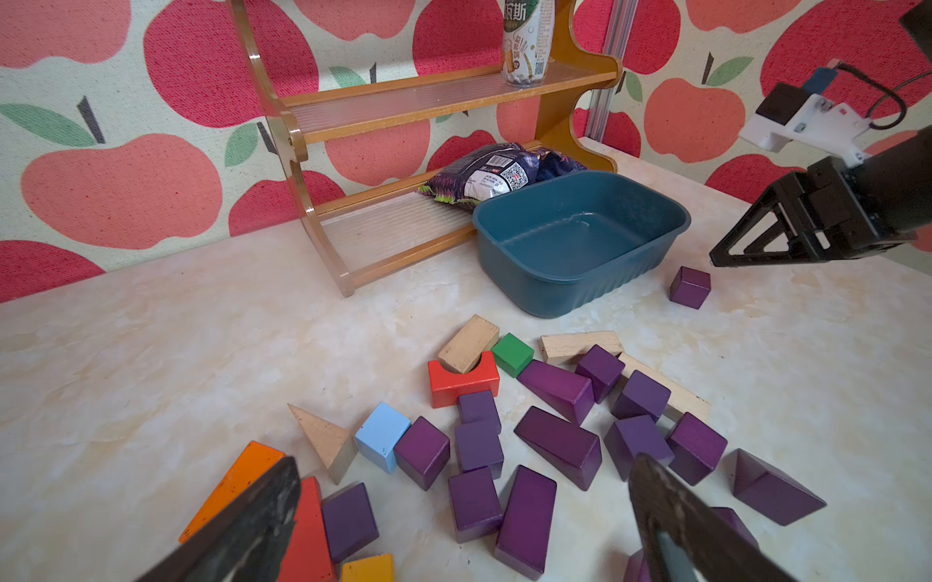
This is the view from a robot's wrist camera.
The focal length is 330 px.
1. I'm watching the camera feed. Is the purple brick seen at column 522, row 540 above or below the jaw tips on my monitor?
below
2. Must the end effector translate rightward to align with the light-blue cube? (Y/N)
N
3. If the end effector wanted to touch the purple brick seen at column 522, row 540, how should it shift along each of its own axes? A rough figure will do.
right 4 cm; down 13 cm; forward 5 cm
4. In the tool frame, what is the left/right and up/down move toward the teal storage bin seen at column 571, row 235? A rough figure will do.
right 15 cm; down 6 cm
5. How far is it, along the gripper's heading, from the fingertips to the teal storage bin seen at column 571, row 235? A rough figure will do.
37 cm
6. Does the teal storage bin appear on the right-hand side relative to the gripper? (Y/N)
Y
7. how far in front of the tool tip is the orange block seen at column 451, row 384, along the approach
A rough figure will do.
14 cm
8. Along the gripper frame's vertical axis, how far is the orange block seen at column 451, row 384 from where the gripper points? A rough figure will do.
down 10 cm
